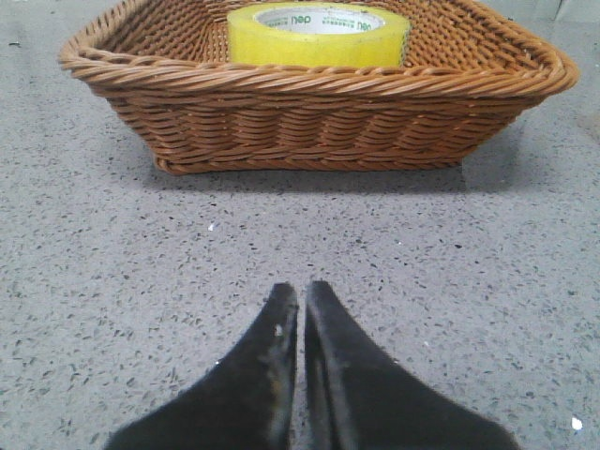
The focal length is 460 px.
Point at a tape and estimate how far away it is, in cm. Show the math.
Location: (313, 37)
Edge pixels: (229, 34), (407, 34)
Size in the image = 407 - 229 = 178 px
Physical size ≈ 10.1 cm
Distance from the camera = focal length · physical size / size in the image = 460 · 10.1 / 178 = 26.1 cm
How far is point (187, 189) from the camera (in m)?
0.242
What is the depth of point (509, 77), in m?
0.202
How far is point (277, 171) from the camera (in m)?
0.260
